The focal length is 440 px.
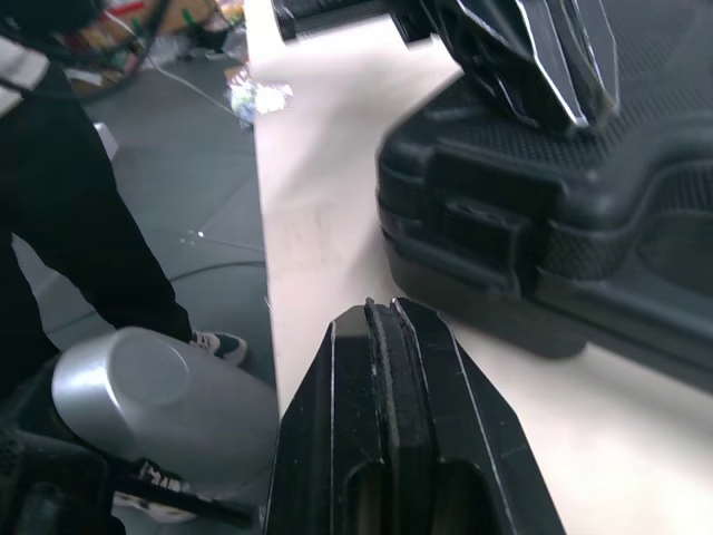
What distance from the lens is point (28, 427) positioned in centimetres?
26.9

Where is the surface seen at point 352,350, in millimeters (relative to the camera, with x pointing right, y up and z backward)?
(-1, -14, -71)

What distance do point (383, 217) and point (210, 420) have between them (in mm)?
265

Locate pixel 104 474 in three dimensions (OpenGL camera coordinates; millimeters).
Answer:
(-151, -126, -265)

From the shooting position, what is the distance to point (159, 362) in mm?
313

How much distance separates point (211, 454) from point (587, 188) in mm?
337

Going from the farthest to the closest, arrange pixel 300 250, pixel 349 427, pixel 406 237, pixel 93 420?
pixel 93 420 → pixel 300 250 → pixel 406 237 → pixel 349 427

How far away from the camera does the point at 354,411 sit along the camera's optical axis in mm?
61

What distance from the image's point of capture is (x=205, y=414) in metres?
0.33

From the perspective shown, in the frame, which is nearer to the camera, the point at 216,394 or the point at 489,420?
the point at 489,420

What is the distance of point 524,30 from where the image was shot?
94 mm

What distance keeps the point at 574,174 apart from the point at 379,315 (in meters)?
0.05

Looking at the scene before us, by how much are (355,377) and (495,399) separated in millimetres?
21

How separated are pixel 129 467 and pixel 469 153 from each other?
31.3cm

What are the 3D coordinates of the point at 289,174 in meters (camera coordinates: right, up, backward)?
(-0.035, 0.047, -0.236)

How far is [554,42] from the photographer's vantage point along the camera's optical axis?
0.305 feet

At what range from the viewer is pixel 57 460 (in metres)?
0.25

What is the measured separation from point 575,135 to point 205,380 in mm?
315

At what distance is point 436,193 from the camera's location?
11.7 cm

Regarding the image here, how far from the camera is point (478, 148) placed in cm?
10.4

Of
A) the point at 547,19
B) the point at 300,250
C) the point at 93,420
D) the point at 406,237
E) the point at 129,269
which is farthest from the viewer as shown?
the point at 129,269

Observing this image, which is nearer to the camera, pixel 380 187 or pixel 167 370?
pixel 380 187

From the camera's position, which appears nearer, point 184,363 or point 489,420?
point 489,420
